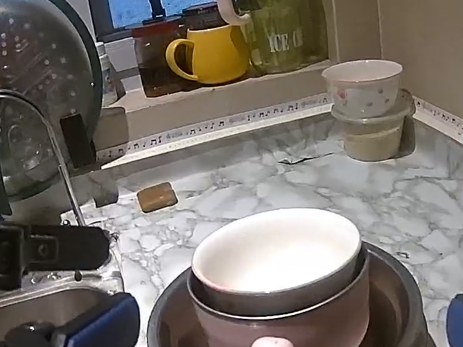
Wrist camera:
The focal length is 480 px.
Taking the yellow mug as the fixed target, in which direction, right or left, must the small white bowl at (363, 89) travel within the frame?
left
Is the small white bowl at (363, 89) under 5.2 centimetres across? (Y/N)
N
